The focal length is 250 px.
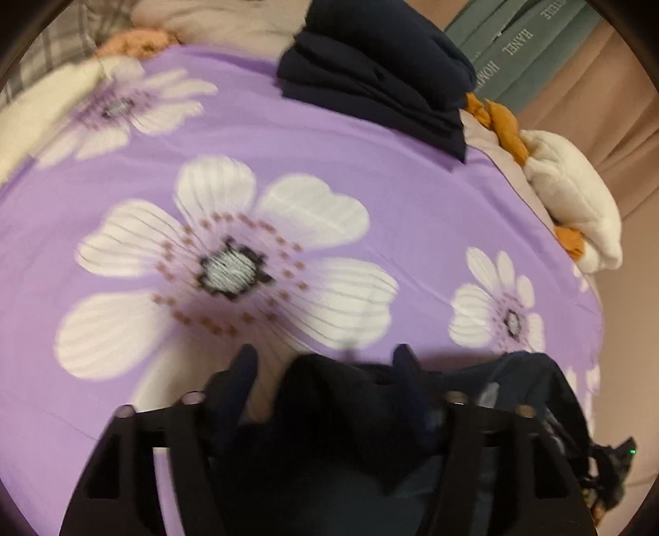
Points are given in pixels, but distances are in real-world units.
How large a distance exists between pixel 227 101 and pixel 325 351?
0.995ft

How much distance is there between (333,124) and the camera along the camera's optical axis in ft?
0.911

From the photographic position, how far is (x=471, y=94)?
18.80 inches

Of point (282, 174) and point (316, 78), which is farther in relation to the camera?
point (316, 78)

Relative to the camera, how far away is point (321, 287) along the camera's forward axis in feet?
0.610

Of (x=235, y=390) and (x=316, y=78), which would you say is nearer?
(x=235, y=390)

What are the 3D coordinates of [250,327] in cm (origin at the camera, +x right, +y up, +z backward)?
(-5.0, -3.0, -15.5)

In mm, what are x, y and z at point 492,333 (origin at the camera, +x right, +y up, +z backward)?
(191, -61, -247)

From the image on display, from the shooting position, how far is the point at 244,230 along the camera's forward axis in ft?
0.597

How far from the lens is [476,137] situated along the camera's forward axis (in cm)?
35.5

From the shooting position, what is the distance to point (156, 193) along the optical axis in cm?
16.2

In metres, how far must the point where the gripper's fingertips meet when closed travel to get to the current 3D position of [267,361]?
0.046

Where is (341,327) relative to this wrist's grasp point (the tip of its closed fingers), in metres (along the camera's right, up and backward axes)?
(0.010, 0.001, -0.050)

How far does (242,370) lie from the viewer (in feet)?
0.304

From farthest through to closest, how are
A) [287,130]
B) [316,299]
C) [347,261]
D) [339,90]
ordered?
[339,90], [287,130], [347,261], [316,299]

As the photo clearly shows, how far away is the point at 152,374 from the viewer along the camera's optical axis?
118mm

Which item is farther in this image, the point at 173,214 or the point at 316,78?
the point at 316,78

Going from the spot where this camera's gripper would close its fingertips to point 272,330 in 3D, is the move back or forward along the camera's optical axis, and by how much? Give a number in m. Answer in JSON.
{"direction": "forward", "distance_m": 0.030}

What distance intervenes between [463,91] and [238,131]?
1.047 ft

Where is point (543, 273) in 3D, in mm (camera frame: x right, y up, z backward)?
(455, 15, -393)

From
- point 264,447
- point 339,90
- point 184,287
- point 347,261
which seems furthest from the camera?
point 339,90

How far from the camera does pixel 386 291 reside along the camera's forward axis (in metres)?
0.210

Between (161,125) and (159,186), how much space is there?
9.7cm

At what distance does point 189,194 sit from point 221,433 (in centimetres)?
17.8

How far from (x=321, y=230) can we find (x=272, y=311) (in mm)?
82

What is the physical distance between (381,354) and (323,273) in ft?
0.251

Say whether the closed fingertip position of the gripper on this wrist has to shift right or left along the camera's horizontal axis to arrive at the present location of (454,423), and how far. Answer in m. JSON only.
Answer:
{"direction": "right", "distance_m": 0.040}
